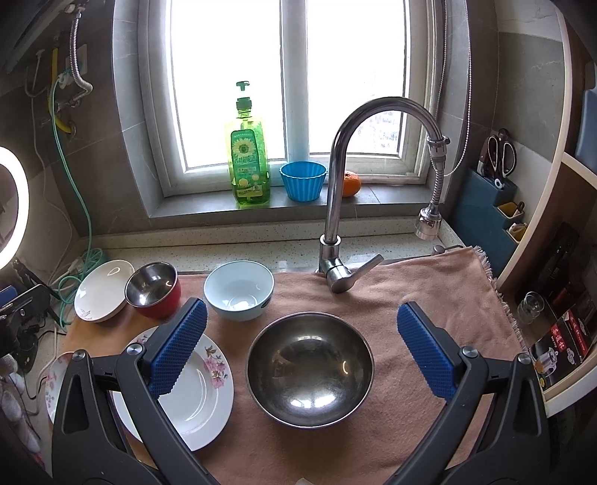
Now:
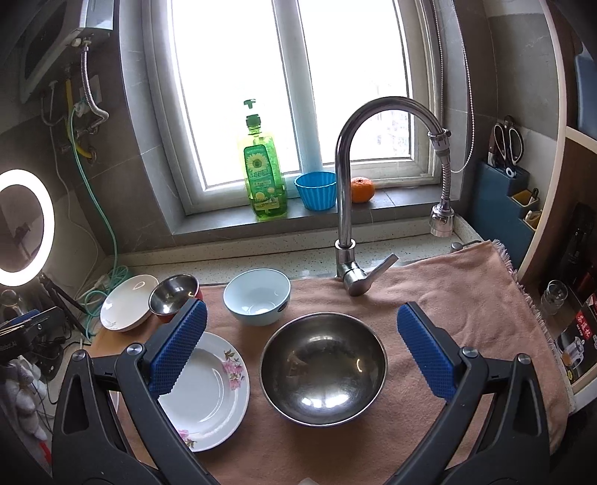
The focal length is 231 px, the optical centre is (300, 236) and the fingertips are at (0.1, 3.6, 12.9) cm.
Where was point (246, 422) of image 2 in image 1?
[230, 421]
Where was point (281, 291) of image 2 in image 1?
[263, 285]
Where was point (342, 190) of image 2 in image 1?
[334, 185]
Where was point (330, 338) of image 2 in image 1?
[316, 338]
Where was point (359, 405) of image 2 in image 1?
[344, 406]
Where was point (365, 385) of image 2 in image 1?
[350, 386]
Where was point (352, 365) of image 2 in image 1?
[337, 365]
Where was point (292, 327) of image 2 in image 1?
[278, 326]
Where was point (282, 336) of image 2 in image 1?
[268, 335]
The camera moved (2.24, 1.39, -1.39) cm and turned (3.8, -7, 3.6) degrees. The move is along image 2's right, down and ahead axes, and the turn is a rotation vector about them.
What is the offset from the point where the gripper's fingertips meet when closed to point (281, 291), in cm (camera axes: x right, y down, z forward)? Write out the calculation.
Same point in image 1: (263, 285)
Lens distortion: small
With the camera's turn undone = (263, 285) rotated by (-3.8, 7, -3.6) degrees = (295, 302)
Parallax in x = 295 - 281 = 14 px
Pixels from centre = 295 - 300 = -5 px
Depth = (focal length * move right - pixels from centre * move ahead) / parallax = (231 * 2.24 - (-5) * (-1.39)) / 14 = (517.44 - 6.95) / 14 = 510.49 / 14 = 36.5 cm
Right of the camera ~ -3.1 cm
Down from the camera ~ 8.9 cm
Offset = (right, down, depth) - fingertips = (-3.1, 8.9, 36.5) - (0.1, 3.6, 12.9) = (-3.2, 5.3, 23.6) cm
Is that point where the fingertips would close? no
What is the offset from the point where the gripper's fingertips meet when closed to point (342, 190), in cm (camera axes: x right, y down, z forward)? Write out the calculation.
Same point in image 1: (334, 185)
Lens distortion: small
With the camera's turn undone = (334, 185) rotated by (-3.8, 7, -3.6) degrees = (360, 197)
Parallax in x = 360 - 342 = 18 px
Pixels from centre = 360 - 300 = 60 px
Depth = (focal length * move right - pixels from centre * move ahead) / parallax = (231 * 2.24 - 60 * (-1.39)) / 18 = (517.44 - (-83.4)) / 18 = 600.84 / 18 = 33.4 cm
Right of the camera ~ 6.3 cm
Down from the camera ~ -6.8 cm
Offset = (right, down, depth) - fingertips = (6.3, -6.8, 33.4) - (0.1, 3.6, 12.9) = (6.2, -10.4, 20.5) cm
Is that point where the fingertips would close? no
